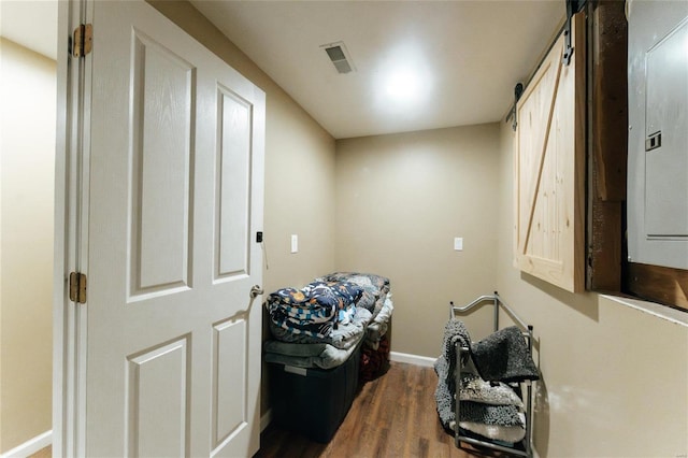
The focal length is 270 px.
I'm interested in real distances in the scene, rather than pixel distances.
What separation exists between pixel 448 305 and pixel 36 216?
3106mm

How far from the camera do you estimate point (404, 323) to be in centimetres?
280

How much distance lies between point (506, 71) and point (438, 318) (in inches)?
83.6

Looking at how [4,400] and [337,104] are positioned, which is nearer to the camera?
[4,400]

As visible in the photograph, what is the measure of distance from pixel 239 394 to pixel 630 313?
1.66 m

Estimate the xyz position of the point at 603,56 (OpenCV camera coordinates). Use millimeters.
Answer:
(943, -627, 989)

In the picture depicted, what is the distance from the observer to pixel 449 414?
69.9 inches

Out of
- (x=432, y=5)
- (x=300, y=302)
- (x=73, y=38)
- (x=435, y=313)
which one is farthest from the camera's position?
(x=435, y=313)

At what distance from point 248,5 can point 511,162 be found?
2.04 meters

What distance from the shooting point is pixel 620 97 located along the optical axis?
100 centimetres

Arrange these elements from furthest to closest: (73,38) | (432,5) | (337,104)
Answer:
1. (337,104)
2. (432,5)
3. (73,38)

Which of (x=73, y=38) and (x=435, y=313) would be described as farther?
(x=435, y=313)

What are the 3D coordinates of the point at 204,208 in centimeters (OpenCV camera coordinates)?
(-62, -9, 122)

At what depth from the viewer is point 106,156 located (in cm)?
88

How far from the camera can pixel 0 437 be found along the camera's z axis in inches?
56.0

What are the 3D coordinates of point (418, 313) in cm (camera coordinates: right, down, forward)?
(76, 85, 276)

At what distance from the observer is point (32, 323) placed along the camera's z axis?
1547 mm

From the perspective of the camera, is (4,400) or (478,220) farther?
(478,220)

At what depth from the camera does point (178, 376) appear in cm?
113

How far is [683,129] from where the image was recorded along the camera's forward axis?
0.59m

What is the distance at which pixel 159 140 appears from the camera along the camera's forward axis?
1032 mm

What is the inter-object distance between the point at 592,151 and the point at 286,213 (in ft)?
5.79

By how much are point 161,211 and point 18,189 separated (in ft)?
3.83
